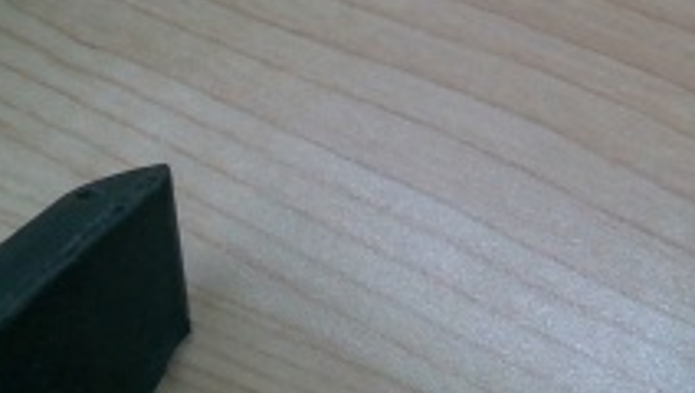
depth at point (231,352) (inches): 4
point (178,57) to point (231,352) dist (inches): 2
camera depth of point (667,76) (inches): 4
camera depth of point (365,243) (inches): 4
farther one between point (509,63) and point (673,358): point (509,63)
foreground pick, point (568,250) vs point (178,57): point (568,250)
